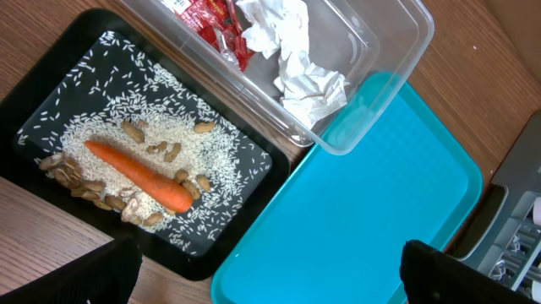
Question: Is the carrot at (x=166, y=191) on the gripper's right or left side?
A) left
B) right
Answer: A) left

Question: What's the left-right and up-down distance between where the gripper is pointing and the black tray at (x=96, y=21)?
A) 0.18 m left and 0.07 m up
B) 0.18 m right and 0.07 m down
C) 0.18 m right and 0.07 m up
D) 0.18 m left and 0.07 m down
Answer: A) 0.18 m left and 0.07 m up

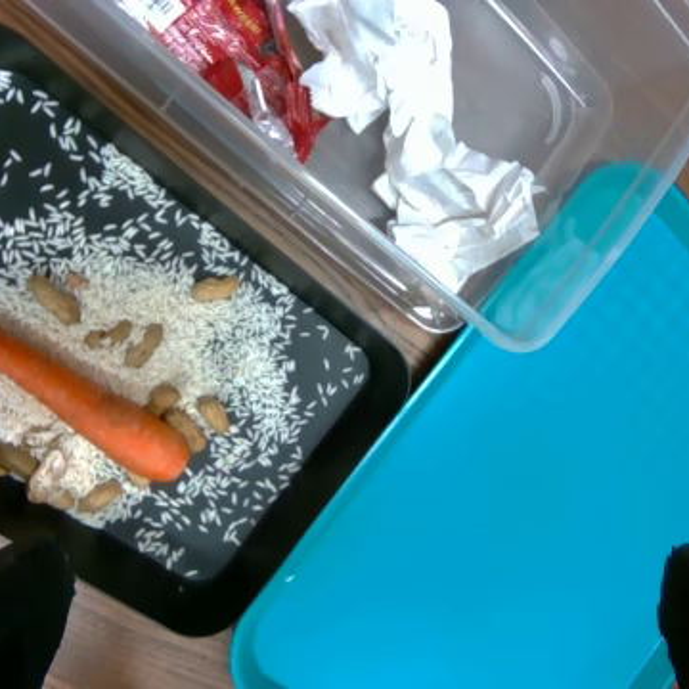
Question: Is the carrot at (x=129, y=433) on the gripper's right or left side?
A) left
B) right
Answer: A) left

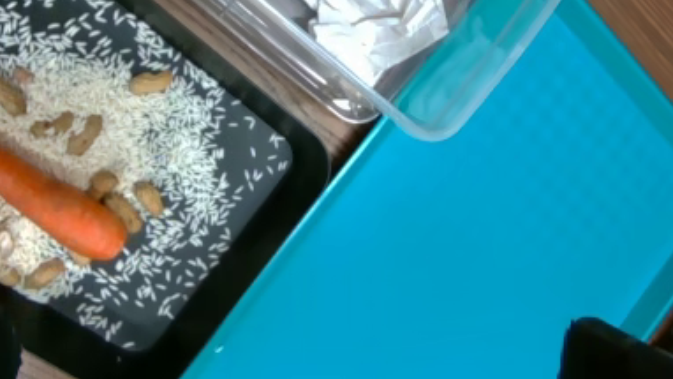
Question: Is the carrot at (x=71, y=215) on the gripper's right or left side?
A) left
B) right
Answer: A) left

